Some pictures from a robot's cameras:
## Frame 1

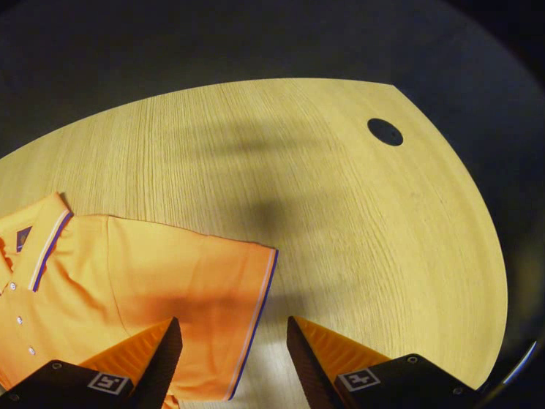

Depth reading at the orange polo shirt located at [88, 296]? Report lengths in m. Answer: 0.136 m, roughly.
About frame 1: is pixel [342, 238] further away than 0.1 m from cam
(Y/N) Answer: Y
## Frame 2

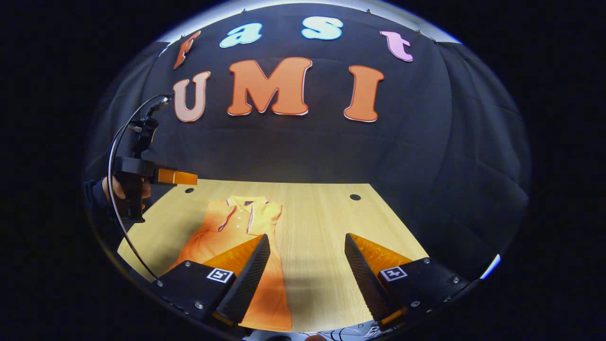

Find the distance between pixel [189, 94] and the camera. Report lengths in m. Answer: Maybe 0.479 m.
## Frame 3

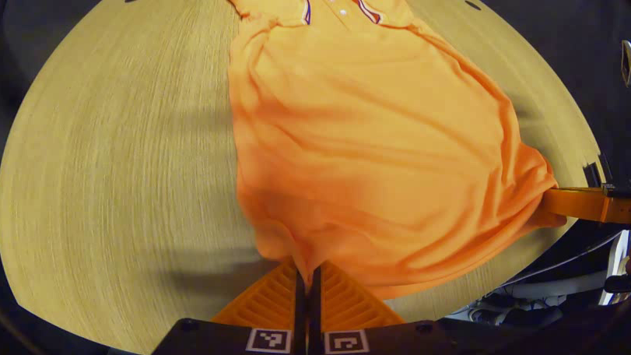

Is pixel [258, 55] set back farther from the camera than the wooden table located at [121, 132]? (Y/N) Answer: Y
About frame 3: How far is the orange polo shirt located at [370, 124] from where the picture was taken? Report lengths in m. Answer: 0.210 m from the camera.
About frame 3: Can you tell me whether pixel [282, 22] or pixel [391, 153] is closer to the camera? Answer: Pixel [391, 153], by the look of it.
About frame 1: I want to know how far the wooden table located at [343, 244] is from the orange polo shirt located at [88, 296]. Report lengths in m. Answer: I'd say 0.219 m.
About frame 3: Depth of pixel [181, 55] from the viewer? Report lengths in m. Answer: I'd say 0.228 m.
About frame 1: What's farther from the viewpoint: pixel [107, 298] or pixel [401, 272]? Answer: Pixel [401, 272], I'd say.
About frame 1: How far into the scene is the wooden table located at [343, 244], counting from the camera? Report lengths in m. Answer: The camera is 0.184 m from the wooden table located at [343, 244].
